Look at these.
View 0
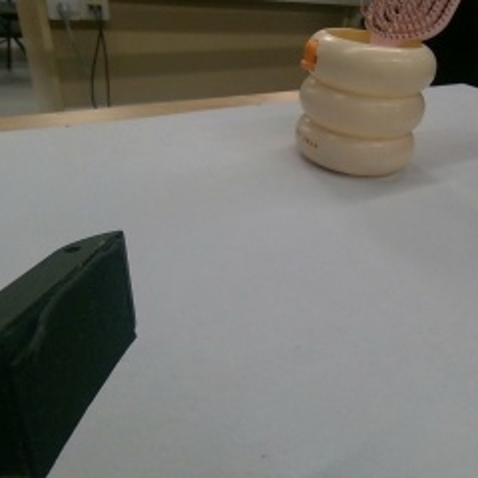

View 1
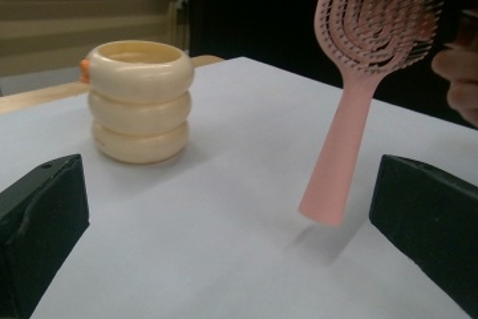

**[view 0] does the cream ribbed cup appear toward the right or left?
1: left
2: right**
2

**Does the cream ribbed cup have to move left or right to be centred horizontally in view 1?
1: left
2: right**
2

